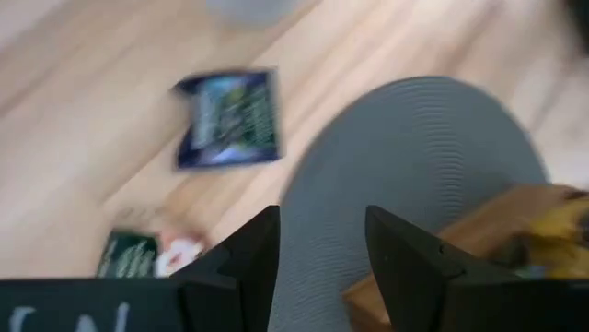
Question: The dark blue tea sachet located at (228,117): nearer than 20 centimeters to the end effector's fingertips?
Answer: Yes

